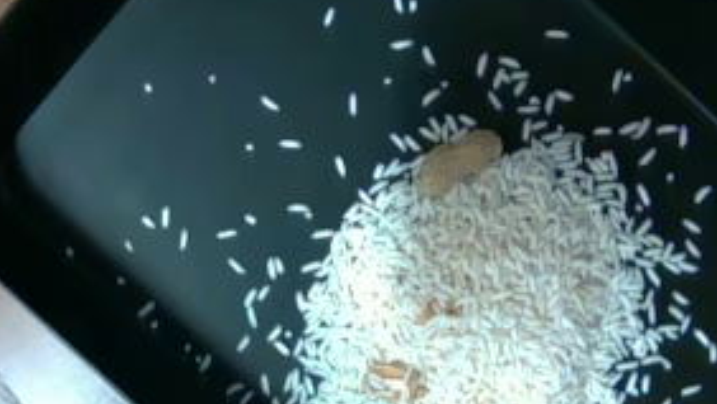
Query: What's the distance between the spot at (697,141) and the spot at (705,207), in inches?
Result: 0.8 inches
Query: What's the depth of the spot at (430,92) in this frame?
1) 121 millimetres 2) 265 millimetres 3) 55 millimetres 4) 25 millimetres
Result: 2
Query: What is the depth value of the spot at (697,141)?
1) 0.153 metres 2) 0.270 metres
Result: 2
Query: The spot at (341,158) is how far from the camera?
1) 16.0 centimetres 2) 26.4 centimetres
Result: 2
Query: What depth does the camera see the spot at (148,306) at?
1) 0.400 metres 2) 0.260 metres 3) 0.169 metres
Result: 2
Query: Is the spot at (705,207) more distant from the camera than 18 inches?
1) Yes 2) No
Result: 2
